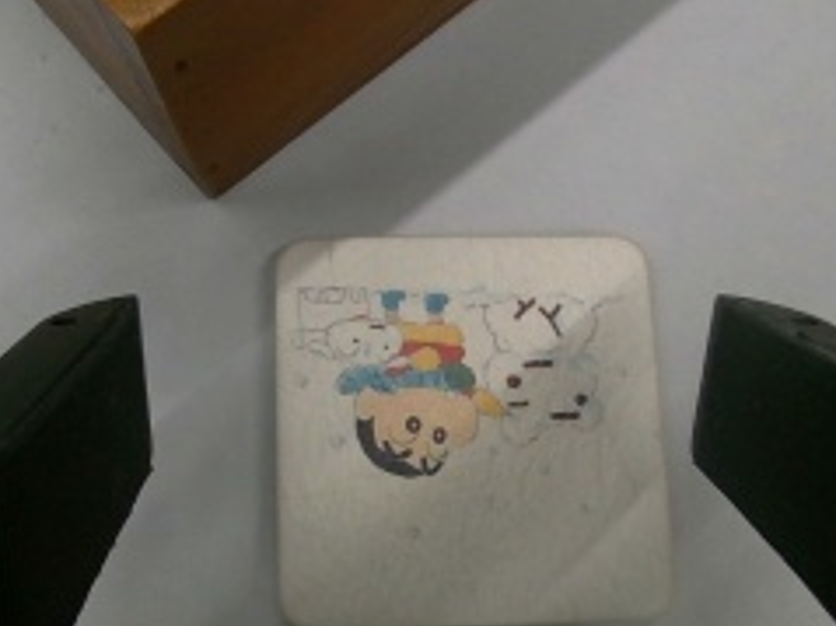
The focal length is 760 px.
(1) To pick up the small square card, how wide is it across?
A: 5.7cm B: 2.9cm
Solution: A: 5.7cm
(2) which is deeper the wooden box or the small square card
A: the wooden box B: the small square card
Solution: B: the small square card
